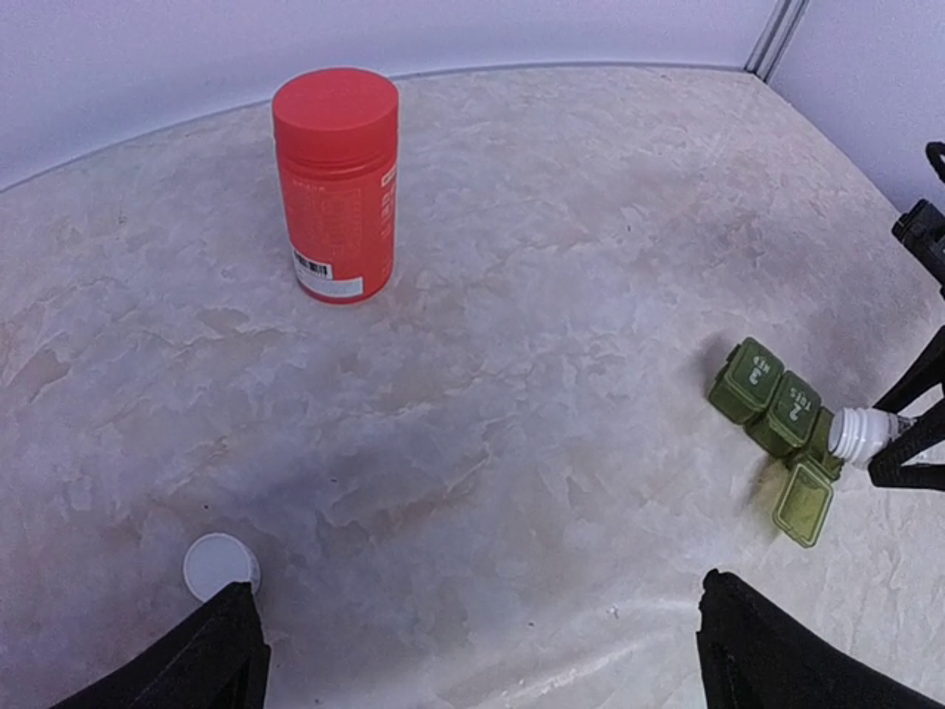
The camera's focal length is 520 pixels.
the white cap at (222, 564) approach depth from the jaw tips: 5.9 cm
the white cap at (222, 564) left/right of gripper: left
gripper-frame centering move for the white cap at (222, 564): left 9.8 cm, down 6.2 cm
